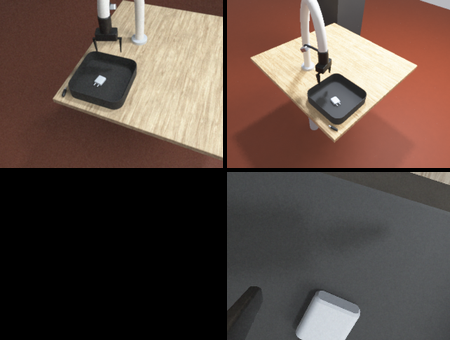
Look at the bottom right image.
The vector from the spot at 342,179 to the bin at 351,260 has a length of 4.0 in.
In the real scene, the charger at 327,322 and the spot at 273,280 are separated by 2.2 in, point to point.
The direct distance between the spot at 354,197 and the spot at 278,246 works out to 2.9 in.
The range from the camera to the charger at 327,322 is 12.4 in.
